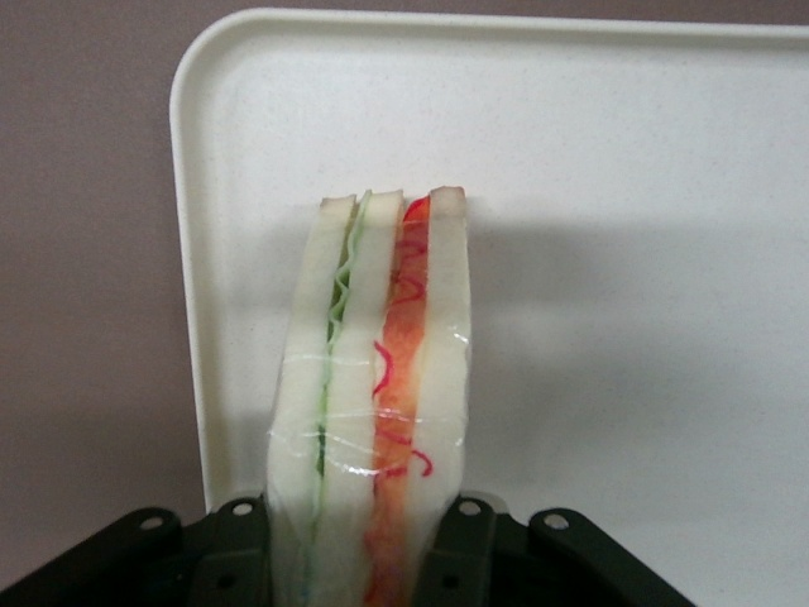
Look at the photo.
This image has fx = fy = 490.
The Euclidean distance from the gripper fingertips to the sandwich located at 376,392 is 6.2 cm.
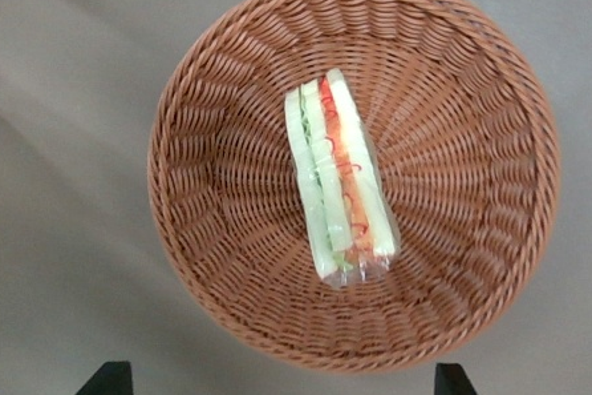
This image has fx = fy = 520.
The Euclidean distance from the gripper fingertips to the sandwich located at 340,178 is 17.7 cm.
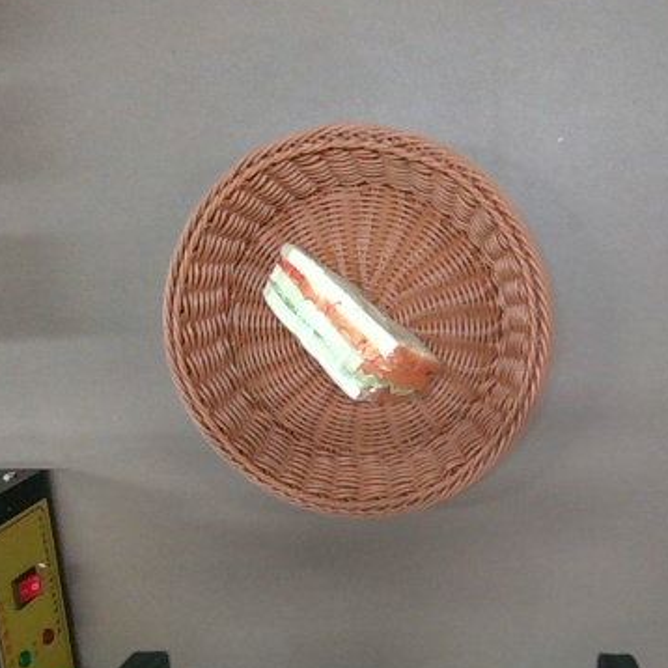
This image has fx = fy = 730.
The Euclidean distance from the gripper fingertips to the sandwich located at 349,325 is 35.5 cm.
